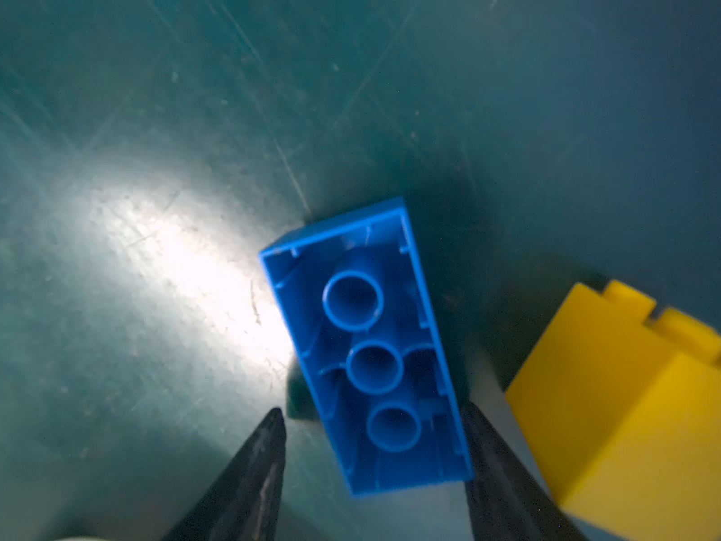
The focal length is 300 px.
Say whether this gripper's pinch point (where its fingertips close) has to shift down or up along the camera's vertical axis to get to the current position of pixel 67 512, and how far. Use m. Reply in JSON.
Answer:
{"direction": "down", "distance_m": 0.045}

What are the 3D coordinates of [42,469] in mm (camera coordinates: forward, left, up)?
(123, 122, -71)

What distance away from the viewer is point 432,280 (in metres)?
0.085

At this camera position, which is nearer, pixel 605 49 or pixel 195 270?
pixel 605 49

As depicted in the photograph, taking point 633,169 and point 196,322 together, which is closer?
point 633,169

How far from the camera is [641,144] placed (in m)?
0.070

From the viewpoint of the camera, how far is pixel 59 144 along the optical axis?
8.4 cm

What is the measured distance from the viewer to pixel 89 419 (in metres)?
0.113

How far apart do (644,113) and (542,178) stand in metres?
0.025

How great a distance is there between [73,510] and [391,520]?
12.6cm

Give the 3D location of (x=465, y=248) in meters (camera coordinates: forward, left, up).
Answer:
(0.082, -0.029, 0.006)

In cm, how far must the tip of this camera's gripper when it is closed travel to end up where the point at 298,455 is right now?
2.9

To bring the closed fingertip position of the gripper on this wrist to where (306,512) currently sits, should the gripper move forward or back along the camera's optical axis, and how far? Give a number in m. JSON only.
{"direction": "forward", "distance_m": 0.020}

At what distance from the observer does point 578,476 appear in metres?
0.065

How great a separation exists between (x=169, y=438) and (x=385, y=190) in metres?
0.111

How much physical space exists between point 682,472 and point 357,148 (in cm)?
9.5

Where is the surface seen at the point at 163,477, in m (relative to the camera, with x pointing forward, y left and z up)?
(0.118, 0.073, -0.072)

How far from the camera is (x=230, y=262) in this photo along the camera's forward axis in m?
0.090

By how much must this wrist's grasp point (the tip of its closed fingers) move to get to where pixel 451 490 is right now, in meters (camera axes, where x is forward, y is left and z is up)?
(0.010, -0.030, -0.025)

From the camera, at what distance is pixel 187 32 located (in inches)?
2.85

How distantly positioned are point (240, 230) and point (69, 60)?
0.059m

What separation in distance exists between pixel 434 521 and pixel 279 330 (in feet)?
0.281

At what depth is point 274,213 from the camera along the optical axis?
8.4cm

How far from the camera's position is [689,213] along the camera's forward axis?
74mm
